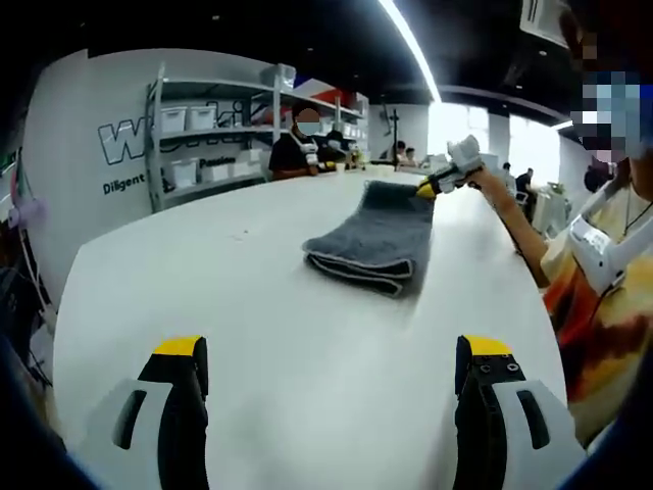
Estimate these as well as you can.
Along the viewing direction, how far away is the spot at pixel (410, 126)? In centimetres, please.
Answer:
535 centimetres
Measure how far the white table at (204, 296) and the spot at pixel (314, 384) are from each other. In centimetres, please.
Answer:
19 centimetres
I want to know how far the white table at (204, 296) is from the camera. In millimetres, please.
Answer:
253 millimetres
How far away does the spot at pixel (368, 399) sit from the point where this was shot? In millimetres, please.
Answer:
138 millimetres
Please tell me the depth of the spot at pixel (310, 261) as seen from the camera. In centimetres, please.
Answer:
35 centimetres
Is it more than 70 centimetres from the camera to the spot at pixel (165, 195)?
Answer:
yes
